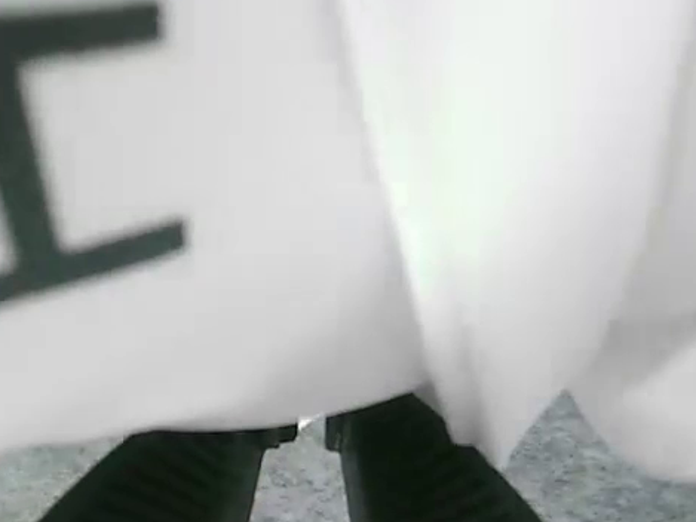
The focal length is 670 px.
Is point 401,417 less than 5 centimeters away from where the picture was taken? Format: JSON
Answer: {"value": false}
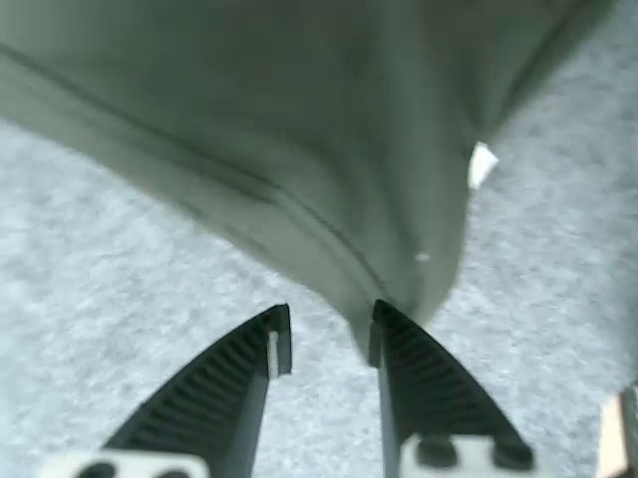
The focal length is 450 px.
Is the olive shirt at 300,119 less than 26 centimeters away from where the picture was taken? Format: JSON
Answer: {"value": true}
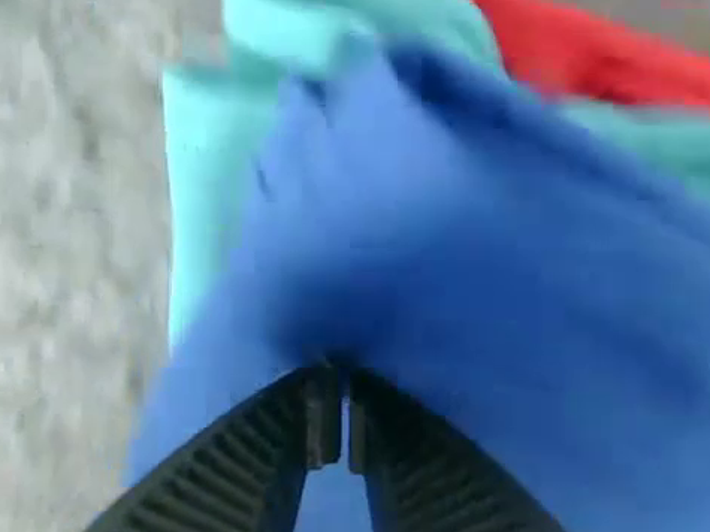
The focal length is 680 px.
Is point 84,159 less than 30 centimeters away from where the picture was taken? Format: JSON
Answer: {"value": true}
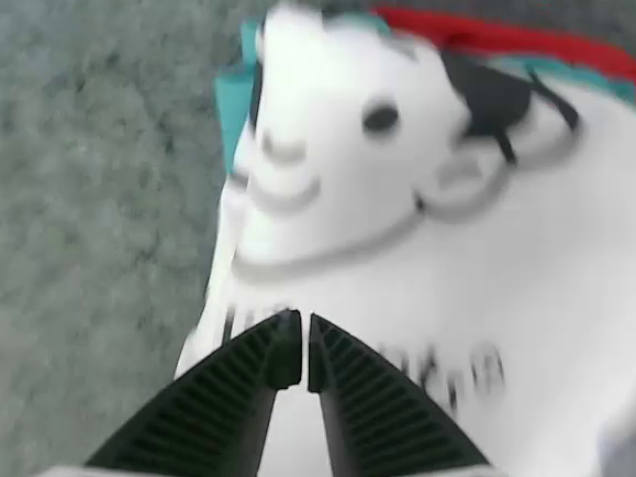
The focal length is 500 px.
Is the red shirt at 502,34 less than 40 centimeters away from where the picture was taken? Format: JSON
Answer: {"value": true}
